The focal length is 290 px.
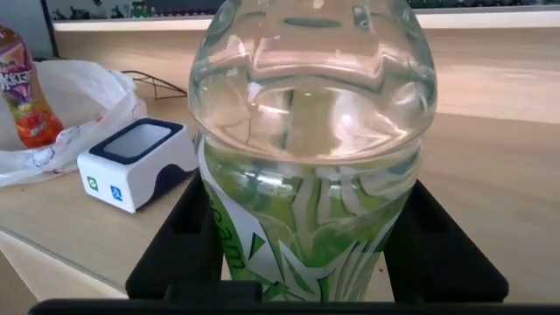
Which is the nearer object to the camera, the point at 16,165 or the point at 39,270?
the point at 39,270

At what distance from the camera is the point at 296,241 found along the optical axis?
3.06 inches

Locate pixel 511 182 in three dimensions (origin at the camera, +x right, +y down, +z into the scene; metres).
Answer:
(0.280, 0.030, 0.342)

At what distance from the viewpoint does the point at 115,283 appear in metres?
0.255

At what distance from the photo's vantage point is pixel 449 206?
31.5cm

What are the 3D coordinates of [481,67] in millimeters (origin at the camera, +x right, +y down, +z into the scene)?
(329, -146, 462)

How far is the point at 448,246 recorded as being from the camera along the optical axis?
0.240 feet

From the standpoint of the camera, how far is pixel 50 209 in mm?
356

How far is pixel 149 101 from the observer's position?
726 mm

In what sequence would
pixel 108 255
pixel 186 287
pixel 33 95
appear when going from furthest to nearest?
pixel 33 95, pixel 108 255, pixel 186 287

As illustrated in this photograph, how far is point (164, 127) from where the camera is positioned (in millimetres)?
386

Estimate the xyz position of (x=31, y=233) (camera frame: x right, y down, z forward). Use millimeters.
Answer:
(-285, 87, 325)

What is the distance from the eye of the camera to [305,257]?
3.13 inches

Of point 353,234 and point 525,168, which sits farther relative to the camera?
point 525,168

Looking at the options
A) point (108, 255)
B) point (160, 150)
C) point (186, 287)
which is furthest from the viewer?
point (160, 150)

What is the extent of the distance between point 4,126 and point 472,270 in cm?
72.5

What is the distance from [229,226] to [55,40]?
3.246 ft

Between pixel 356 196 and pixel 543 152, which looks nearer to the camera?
pixel 356 196

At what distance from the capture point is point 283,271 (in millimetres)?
84

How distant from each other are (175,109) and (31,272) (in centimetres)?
40.6

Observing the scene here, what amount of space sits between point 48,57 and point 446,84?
0.998m

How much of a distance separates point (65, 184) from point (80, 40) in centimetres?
65.9

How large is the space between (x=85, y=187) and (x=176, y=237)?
1.168ft
